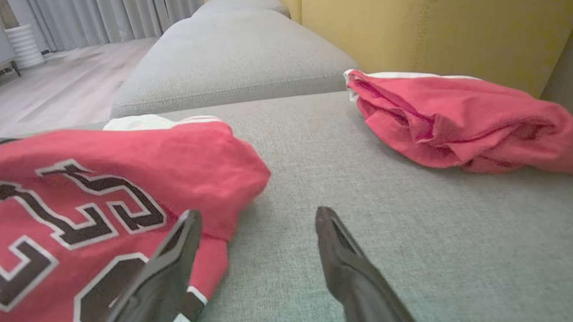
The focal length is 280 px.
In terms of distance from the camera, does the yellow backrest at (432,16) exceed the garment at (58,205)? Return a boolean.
true

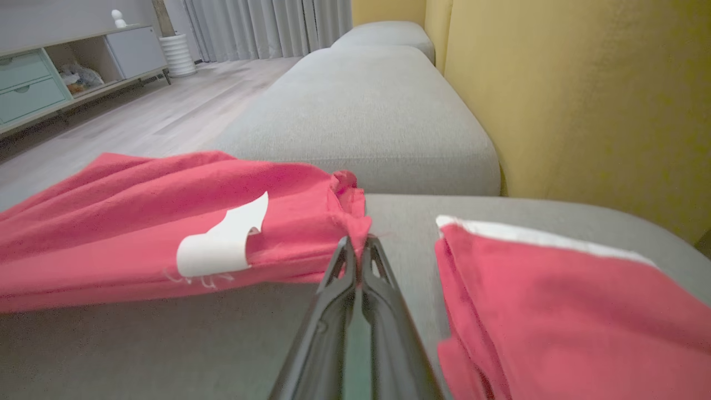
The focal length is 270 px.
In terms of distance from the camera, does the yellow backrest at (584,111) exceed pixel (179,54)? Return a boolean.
false

